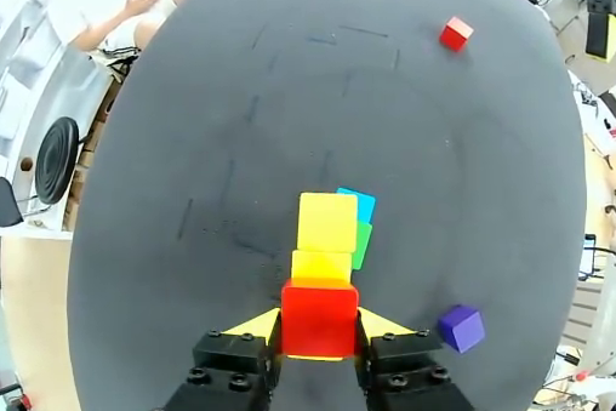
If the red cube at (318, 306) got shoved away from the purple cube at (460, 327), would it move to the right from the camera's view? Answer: no
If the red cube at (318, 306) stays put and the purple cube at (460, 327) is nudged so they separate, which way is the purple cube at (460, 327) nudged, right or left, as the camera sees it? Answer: right
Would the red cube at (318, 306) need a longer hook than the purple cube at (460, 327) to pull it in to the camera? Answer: no
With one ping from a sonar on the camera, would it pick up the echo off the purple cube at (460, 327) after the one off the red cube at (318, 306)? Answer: yes
